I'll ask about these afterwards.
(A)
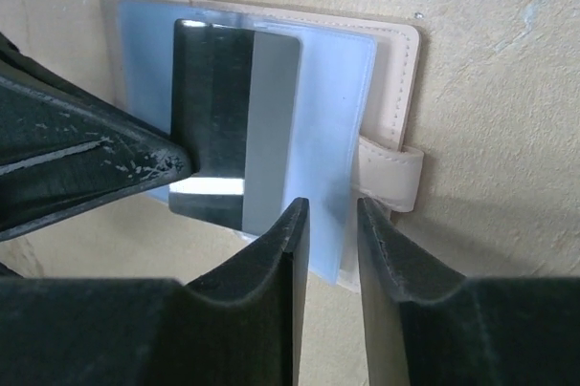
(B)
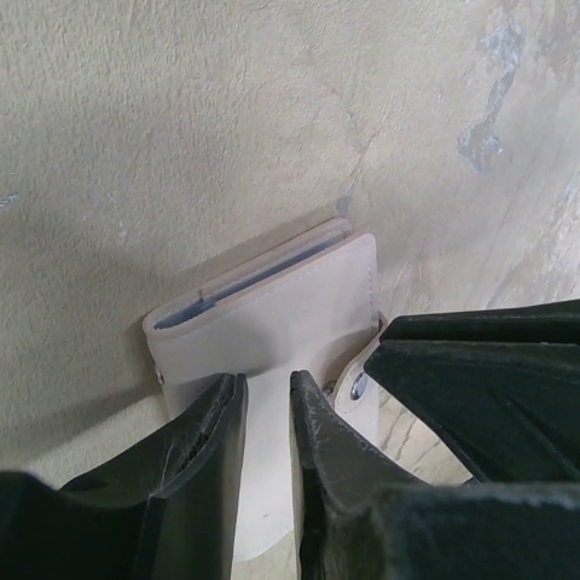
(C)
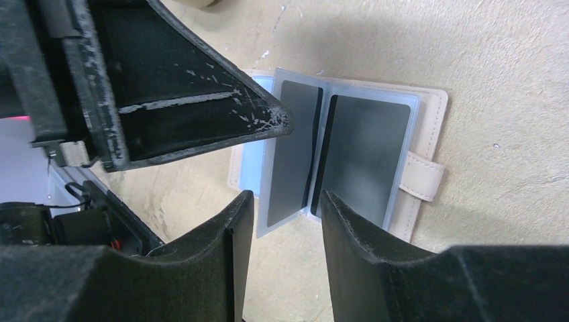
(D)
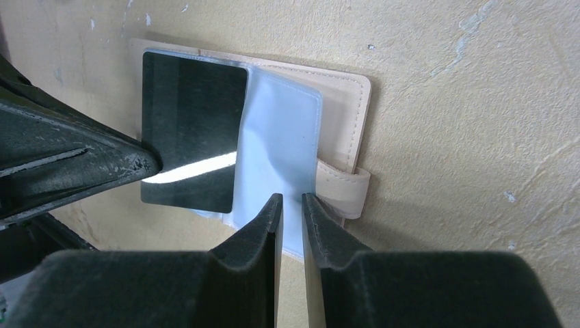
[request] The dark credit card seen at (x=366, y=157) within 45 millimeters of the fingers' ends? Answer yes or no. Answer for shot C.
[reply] No
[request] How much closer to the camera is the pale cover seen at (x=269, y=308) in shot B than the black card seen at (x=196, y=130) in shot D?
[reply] 26 millimeters
